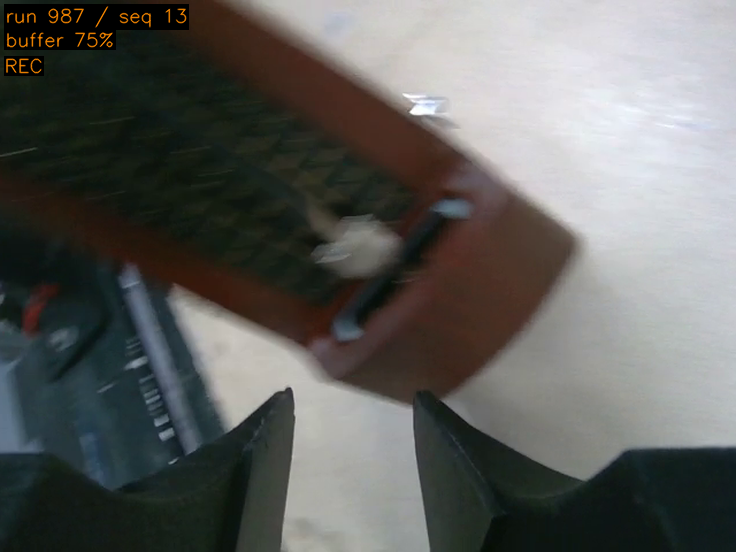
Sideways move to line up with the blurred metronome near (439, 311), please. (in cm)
2.6 centimeters to the right
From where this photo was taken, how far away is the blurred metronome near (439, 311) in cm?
about 15.0 centimeters
